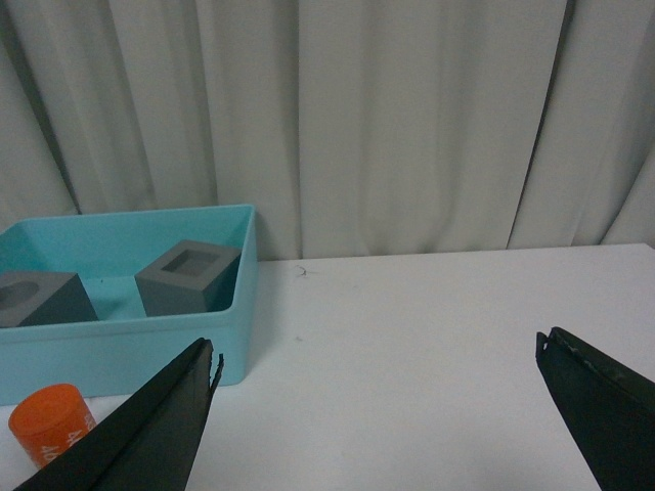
An arm moving in from the image's right side grabs the first object it reaches horizontally. Which is it, the orange cylinder @ (53,418) or the cube @ (189,280)?
the cube
To give the cube @ (189,280) more sideways clearance from the orange cylinder @ (53,418), which way should the cube @ (189,280) be slid in the image, left or right?
right
Would a camera move just long enough to touch the cube @ (189,280) be too short to touch the orange cylinder @ (53,418)?
no
If a depth cutoff kept only the closer of the cube @ (189,280) and the orange cylinder @ (53,418), would the cube @ (189,280) be cut out?
yes
Turn this picture through a full turn: is the box @ (110,355) then on the left or right of it?
left
